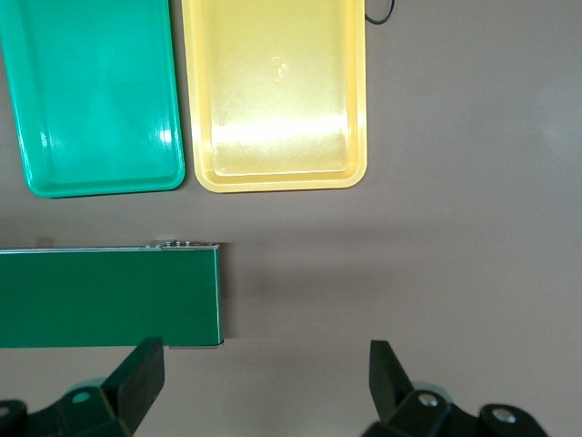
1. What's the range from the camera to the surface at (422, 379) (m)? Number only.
0.616
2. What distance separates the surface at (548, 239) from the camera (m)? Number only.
0.581
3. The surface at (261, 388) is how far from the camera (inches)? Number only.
24.4
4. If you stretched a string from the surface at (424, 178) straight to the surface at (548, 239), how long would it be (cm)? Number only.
23.7
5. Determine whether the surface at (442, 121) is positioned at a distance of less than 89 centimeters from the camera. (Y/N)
Y.
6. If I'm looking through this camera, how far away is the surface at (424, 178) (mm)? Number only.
568
